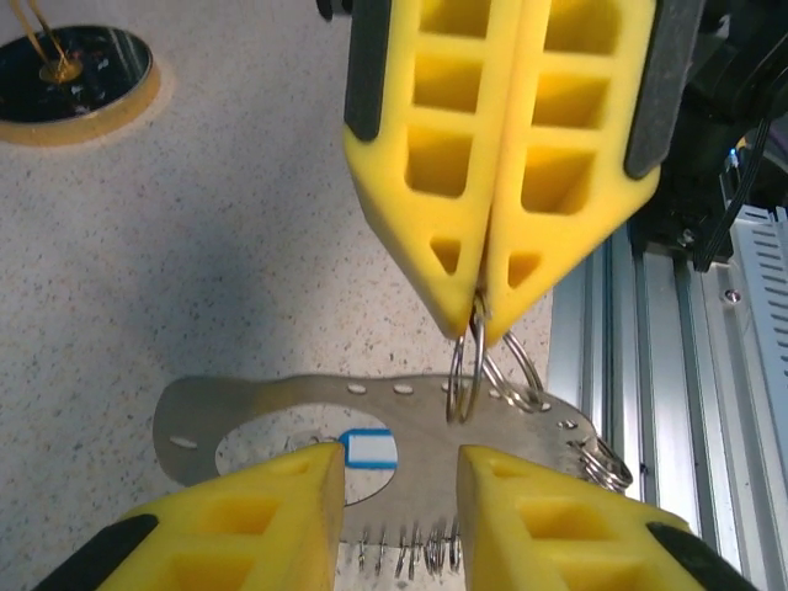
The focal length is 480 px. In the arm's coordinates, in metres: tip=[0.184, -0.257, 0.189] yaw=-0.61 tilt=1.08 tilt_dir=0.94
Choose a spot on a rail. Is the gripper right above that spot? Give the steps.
Rail: pixel (688, 369)
Going straight down, the gripper lands at: (389, 566)
Offset right in the picture ~ 0.189 m
Offset up in the picture ~ 0.112 m
Picture right, in the arm's axes = (cos(yaw), sin(yaw)) = (cos(-0.61), sin(-0.61)) = (0.820, -0.573)
Picture up, in the arm's axes = (-sin(yaw), cos(yaw)) = (0.573, 0.820)
Move = offset right * picture right + offset up * picture up = 0.189 * (0.820, -0.573) + 0.112 * (0.573, 0.820) = (0.219, -0.016) m
New position = tip + move = (0.184, -0.257) + (0.219, -0.016) = (0.403, -0.273) m
Length of the move = sqrt(0.219**2 + (-0.016)**2) = 0.220 m
Lined up (within 0.02 m)? 0.220 >= 0.02, so no
